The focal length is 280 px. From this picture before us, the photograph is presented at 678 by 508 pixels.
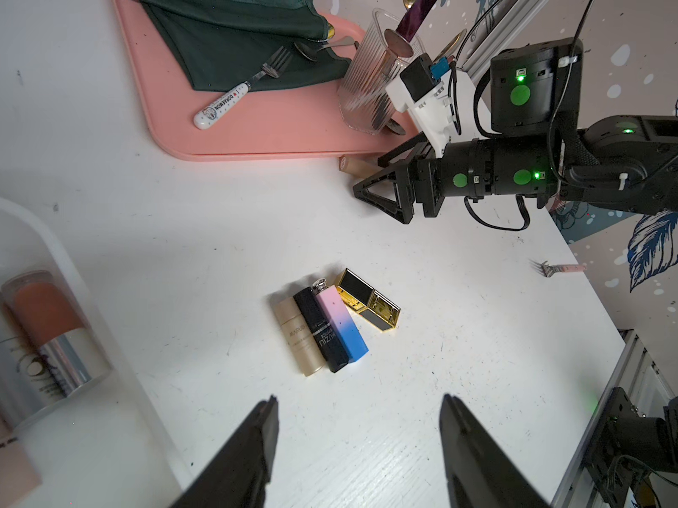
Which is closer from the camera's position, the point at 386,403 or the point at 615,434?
the point at 386,403

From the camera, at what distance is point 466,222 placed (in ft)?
1.526

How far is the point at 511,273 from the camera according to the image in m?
0.469

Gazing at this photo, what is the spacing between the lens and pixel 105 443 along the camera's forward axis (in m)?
0.189

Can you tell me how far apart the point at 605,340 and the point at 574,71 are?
1.826 feet

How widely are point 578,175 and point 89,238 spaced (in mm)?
393

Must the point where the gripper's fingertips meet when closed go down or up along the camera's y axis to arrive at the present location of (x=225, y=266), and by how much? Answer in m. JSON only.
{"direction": "up", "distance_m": 0.038}

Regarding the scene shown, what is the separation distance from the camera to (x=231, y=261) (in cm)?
26.9

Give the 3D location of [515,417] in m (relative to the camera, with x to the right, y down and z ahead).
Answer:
(0.227, 0.196, 0.353)

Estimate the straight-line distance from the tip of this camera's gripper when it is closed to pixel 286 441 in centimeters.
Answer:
17.4

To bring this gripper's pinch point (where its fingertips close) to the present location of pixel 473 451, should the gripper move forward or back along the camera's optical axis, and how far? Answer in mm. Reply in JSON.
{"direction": "back", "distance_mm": 27}

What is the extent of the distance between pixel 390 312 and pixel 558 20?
30.21 inches

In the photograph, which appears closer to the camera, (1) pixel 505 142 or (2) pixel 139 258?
(2) pixel 139 258

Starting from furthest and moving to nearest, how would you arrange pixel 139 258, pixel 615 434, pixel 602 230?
pixel 602 230, pixel 615 434, pixel 139 258

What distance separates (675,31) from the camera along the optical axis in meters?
0.465

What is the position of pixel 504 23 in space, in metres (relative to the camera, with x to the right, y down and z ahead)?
(0.410, -0.536, 0.667)

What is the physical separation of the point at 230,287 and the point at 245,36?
319 millimetres

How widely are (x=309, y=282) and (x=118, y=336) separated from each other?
0.152 meters

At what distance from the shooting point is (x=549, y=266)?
53.4 cm

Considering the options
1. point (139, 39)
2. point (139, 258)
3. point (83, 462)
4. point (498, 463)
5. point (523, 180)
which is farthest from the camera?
point (139, 39)

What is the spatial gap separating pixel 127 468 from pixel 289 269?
171 millimetres

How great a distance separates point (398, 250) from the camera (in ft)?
1.210

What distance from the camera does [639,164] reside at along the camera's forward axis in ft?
0.671

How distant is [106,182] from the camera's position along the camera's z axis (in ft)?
0.819

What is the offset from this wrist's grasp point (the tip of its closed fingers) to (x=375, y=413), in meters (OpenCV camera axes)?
(0.029, 0.095, 0.180)

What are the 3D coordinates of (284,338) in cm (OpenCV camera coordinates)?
(-4.8, 7.1, 26.5)

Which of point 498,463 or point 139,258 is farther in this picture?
point 139,258
